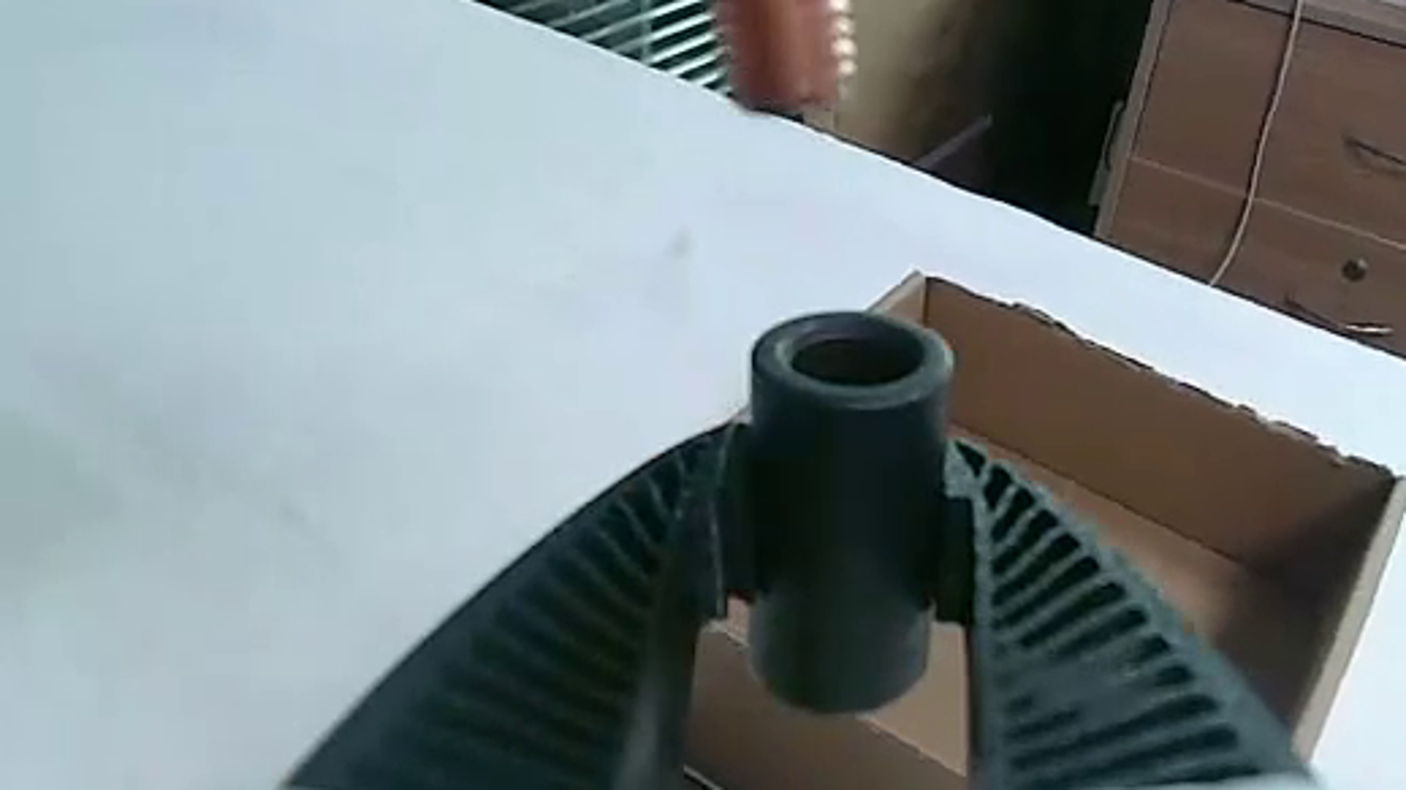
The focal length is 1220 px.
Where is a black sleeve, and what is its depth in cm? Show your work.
Position in the image: (850, 544)
Edge pixels: (830, 313), (851, 714)
Size in the image = sqrt((851 - 830)^2 + (714 - 313)^2) = 402 px
Real size: about 4.6 cm
Depth = focal length * real size / size in the image = 1220 * 4.6 / 402 = 14.0 cm
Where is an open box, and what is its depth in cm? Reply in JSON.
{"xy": [1268, 500], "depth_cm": 35.3}
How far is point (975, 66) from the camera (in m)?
1.52
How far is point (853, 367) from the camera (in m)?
0.14
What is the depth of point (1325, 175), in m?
1.15
